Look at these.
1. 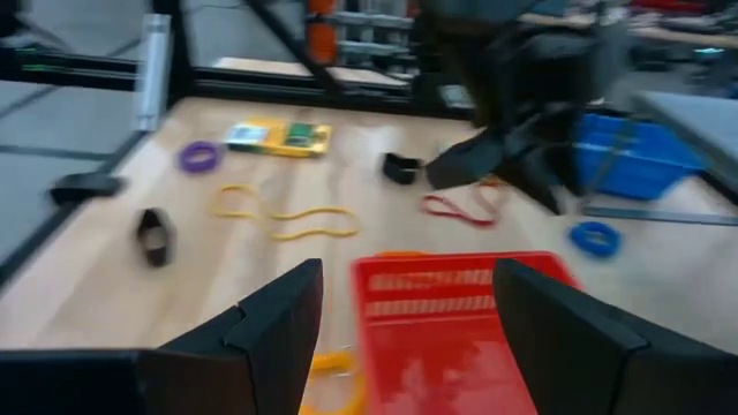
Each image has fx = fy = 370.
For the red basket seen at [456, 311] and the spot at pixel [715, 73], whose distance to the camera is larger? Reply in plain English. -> The farther one is the spot at pixel [715, 73].
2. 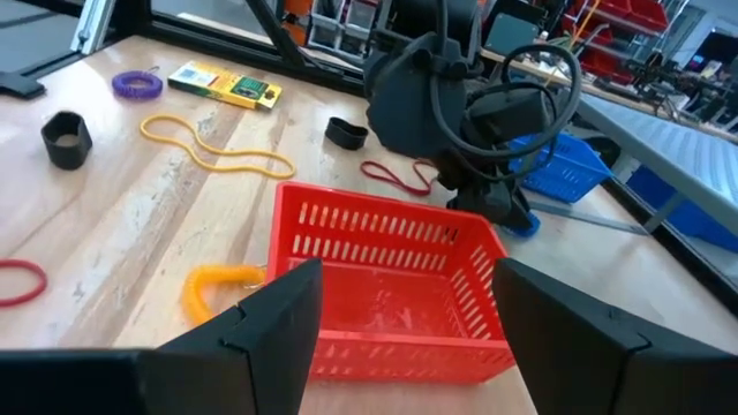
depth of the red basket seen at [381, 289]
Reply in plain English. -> 26.6 centimetres.
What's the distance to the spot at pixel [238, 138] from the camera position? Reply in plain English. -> It's roughly 37.6 centimetres from the lens.
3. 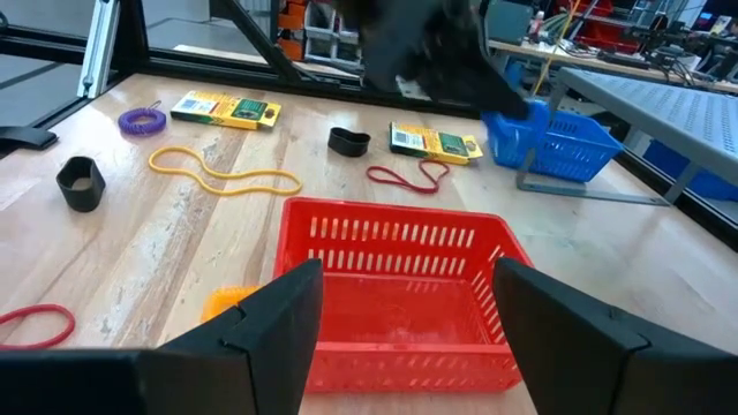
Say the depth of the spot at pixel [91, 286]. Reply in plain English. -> 22.9 centimetres, roughly.
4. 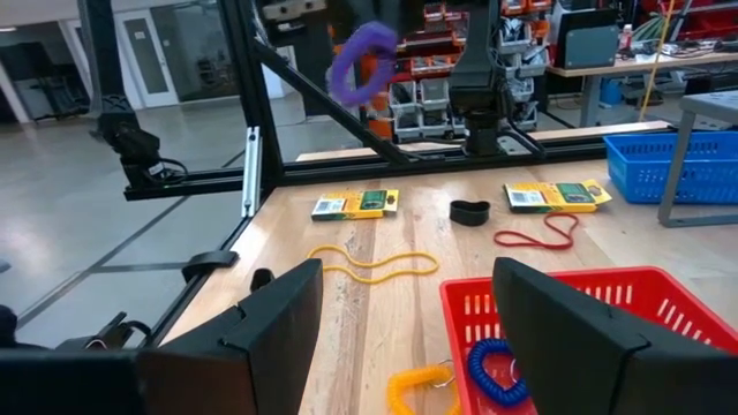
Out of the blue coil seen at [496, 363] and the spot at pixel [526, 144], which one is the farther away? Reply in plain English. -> The spot at pixel [526, 144], I'd say.
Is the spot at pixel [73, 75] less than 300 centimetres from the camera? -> no
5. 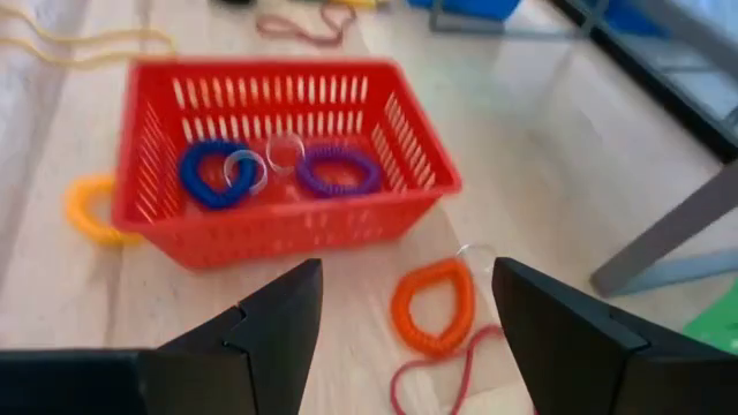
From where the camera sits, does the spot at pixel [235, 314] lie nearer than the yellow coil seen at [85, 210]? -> yes
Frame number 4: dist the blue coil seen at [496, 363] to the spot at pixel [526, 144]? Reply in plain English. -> I'd say 45.2 centimetres.
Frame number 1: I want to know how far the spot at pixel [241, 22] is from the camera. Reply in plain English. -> It's roughly 362.3 centimetres from the lens.
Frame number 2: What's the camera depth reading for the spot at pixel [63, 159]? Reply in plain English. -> I'd say 26.5 centimetres.
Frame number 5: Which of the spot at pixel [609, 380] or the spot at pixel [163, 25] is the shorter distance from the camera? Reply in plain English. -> The spot at pixel [609, 380] is closer.
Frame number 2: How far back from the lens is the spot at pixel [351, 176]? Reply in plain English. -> Estimated at 38.3 centimetres.
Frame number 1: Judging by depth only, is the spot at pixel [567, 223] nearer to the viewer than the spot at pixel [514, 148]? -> no
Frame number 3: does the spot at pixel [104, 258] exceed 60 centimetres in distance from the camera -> no
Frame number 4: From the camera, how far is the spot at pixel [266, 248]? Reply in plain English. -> The depth is 46.4 centimetres.
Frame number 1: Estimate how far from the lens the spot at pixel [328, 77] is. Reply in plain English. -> I'd say 53.9 centimetres.
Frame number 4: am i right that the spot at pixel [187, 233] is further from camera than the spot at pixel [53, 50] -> no
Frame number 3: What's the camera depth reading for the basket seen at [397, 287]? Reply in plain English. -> 27.1 centimetres.
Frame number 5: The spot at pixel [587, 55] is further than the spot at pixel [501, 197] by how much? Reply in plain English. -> Around 17.2 centimetres deeper.
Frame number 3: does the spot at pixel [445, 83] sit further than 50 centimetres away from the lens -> no
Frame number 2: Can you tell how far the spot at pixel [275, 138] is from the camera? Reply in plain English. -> 39.9 centimetres.
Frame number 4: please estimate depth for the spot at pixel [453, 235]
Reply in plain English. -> That's 43.8 centimetres.
